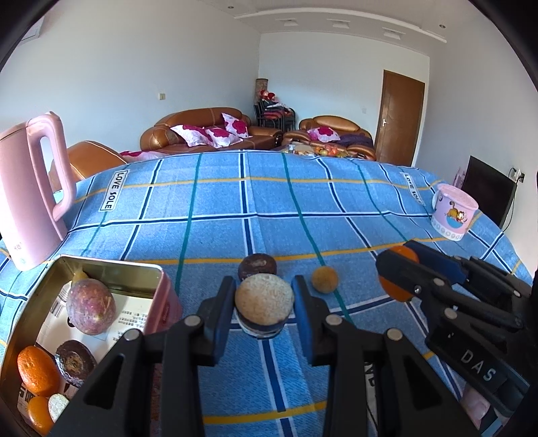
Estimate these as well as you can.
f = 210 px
To fit around the small tan fruit at (324, 279), the fingers should spread 0.026 metres.
From the lens, the dark purple fruit at (257, 266) is about 0.188 metres away.
Comparing the door with the rough tan round fruit at (264, 303), the nearer to the camera is the rough tan round fruit.
